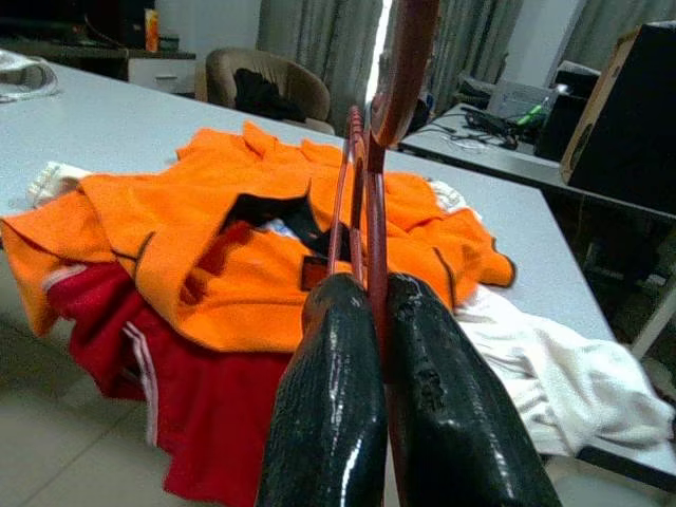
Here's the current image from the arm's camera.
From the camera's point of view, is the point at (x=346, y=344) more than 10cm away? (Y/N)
N

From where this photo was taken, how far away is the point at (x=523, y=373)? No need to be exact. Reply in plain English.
Relative to the camera, the point at (x=523, y=373) sits at a depth of 29cm.

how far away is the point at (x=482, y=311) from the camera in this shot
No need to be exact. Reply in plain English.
The z-distance from the camera to the point at (x=482, y=311) is 34cm.

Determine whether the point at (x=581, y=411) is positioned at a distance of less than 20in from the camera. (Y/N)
Y

